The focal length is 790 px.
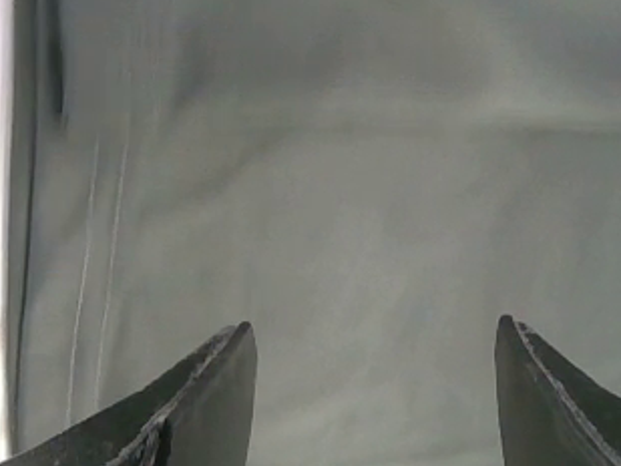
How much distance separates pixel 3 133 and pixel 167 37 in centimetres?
3.9

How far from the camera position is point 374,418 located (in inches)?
10.38

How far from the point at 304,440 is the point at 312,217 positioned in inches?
3.35

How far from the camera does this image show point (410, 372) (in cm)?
25.9

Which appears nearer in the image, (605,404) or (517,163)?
(605,404)

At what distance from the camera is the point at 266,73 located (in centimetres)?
18.3

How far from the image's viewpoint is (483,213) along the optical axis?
0.233 m

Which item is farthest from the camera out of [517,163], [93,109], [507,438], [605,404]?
[517,163]

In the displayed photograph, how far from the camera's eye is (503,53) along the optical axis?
0.205 meters

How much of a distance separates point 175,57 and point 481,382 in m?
0.165

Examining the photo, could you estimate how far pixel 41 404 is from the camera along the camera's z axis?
8.20 inches

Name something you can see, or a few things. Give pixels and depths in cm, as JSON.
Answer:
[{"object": "shirt", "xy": [529, 61], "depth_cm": 21.0}]

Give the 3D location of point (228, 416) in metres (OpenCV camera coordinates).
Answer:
(-0.013, 0.029, 0.124)

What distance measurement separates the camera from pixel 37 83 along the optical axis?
6.46 inches

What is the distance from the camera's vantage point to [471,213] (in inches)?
9.11

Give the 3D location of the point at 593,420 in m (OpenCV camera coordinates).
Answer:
(0.035, 0.023, 0.094)

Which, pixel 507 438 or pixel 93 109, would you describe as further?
pixel 93 109

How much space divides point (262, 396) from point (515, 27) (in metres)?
0.128
